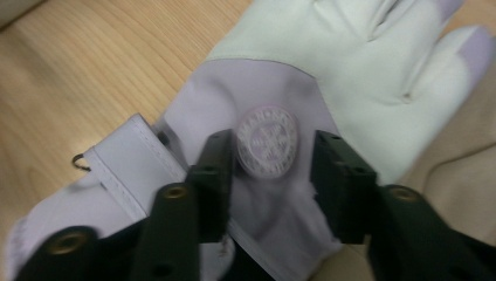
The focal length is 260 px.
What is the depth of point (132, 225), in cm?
6.5
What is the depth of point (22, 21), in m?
0.205
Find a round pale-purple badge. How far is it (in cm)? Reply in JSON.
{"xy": [267, 129], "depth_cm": 9.5}
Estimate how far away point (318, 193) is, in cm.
8.5
